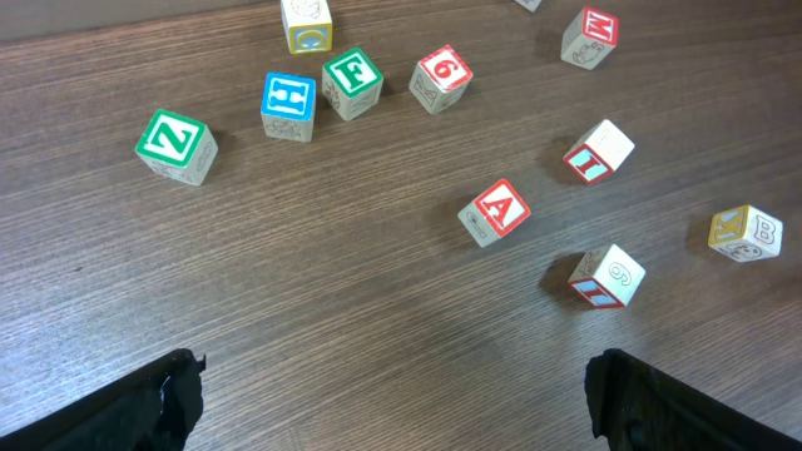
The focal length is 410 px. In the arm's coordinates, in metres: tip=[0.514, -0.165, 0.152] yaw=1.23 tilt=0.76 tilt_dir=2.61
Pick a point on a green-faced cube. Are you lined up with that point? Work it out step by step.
Green-faced cube: pixel (352, 75)
Spot straight below the gripper: (353, 356)
Gap right in the image ~ -0.011 m
Gap up in the image ~ 0.170 m
Image right, in the arm's axes = (cos(yaw), sin(yaw)) = (cos(1.23), sin(1.23)) = (0.334, 0.942)
Image up, in the arm's axes = (-sin(yaw), cos(yaw)) = (-0.942, 0.334)
Move = gap right * image right + gap up * image up = -0.011 * (0.334, 0.942) + 0.170 * (-0.942, 0.334) = (-0.164, 0.046) m
Goal = tip + move = (0.514, -0.165) + (-0.164, 0.046) = (0.350, -0.119) m
Distance to move = sqrt((-0.164)**2 + 0.046**2) = 0.170 m
Lined up (within 0.02 m)? 0.170 >= 0.02, so no
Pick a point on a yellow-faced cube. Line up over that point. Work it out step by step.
Yellow-faced cube: pixel (305, 41)
Spot straight below the gripper: (353, 356)
Gap right in the image ~ -0.043 m
Gap up in the image ~ 0.206 m
Image right, in the arm's axes = (cos(yaw), sin(yaw)) = (cos(1.23), sin(1.23)) = (0.334, 0.942)
Image up, in the arm's axes = (-sin(yaw), cos(yaw)) = (-0.942, 0.334)
Move = gap right * image right + gap up * image up = -0.043 * (0.334, 0.942) + 0.206 * (-0.942, 0.334) = (-0.208, 0.028) m
Goal = tip + move = (0.514, -0.165) + (-0.208, 0.028) = (0.306, -0.137) m
Distance to move = sqrt((-0.208)**2 + 0.028**2) = 0.210 m
Lined up before the move (within 0.02 m)? 0.210 >= 0.02, so no
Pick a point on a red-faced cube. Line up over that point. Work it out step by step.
Red-faced cube: pixel (441, 75)
Spot straight below the gripper: (353, 356)
Gap right in the image ~ 0.048 m
Gap up in the image ~ 0.181 m
Image right, in the arm's axes = (cos(yaw), sin(yaw)) = (cos(1.23), sin(1.23)) = (0.334, 0.942)
Image up, in the arm's axes = (-sin(yaw), cos(yaw)) = (-0.942, 0.334)
Move = gap right * image right + gap up * image up = 0.048 * (0.334, 0.942) + 0.181 * (-0.942, 0.334) = (-0.154, 0.106) m
Goal = tip + move = (0.514, -0.165) + (-0.154, 0.106) = (0.360, -0.059) m
Distance to move = sqrt((-0.154)**2 + 0.106**2) = 0.187 m
Lined up before the move (within 0.02 m)? 0.187 >= 0.02, so no
